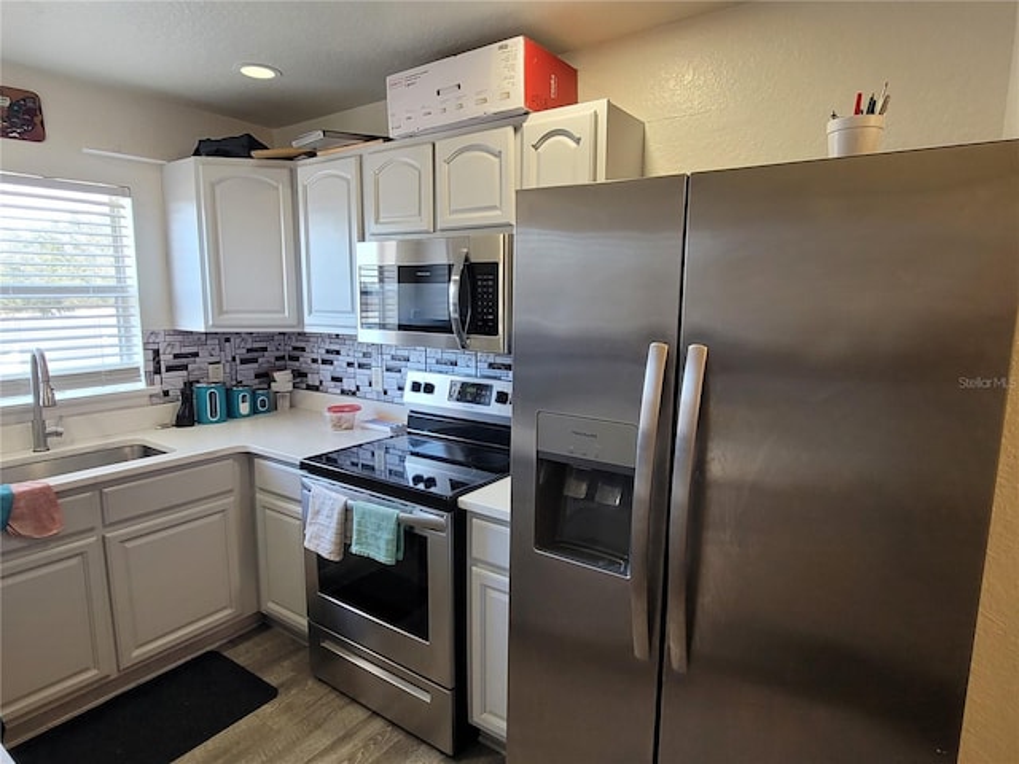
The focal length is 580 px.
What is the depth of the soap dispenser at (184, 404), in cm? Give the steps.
Opposite edges: (185, 381), (185, 427)
True size ~ 21.9 cm
Size in the image = 427 - 381 = 46 px
Distance from the camera = focal length * true size / size in the image = 580 * 21.9 / 46 = 276.1 cm
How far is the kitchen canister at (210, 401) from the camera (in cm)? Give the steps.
Opposite edges: (209, 383), (209, 424)
True size ~ 19.9 cm
Size in the image = 424 - 383 = 41 px
Distance from the camera = focal length * true size / size in the image = 580 * 19.9 / 41 = 281.5 cm
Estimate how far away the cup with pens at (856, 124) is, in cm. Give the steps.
Opposite edges: (886, 82), (829, 157)
True size ~ 17.5 cm
Size in the image = sqrt((886 - 829)**2 + (157 - 82)**2) = 94 px
Distance from the camera = focal length * true size / size in the image = 580 * 17.5 / 94 = 108.0 cm
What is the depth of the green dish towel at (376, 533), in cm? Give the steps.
Opposite edges: (377, 504), (377, 562)
True size ~ 18.8 cm
Size in the image = 562 - 504 = 58 px
Distance from the camera = focal length * true size / size in the image = 580 * 18.8 / 58 = 188.0 cm
